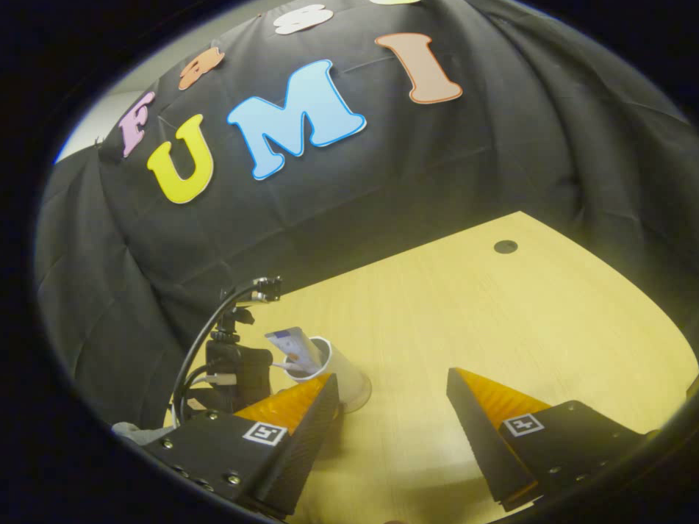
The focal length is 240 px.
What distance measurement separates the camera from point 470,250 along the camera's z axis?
0.485 metres

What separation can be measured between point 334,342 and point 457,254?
34.0cm

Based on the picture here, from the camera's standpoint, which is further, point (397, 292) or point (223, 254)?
point (223, 254)

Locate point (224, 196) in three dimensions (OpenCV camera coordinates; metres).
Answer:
(-0.403, -0.233, 0.650)

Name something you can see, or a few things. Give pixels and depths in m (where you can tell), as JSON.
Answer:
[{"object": "tube", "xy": [292, 347]}, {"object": "desktop", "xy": [503, 321], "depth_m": 0.289}, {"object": "cup", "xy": [337, 368], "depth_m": 0.255}, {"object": "cable", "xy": [209, 328]}]

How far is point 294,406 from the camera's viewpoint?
103mm

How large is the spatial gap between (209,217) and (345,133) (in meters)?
0.521

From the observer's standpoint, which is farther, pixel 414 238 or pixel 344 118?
pixel 414 238

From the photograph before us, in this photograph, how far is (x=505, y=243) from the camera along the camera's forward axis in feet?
1.448

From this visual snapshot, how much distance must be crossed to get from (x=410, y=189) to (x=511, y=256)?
307 millimetres

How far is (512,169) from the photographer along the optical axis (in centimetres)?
47.4

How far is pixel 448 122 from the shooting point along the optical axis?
45.3cm

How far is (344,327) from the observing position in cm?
44.4

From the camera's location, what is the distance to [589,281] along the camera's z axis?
0.775 ft

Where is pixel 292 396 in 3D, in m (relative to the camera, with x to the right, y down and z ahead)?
(-0.036, 0.087, 0.115)

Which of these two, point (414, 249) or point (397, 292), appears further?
point (414, 249)

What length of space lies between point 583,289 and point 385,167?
0.522 m

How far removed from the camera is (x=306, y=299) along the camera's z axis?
604 millimetres
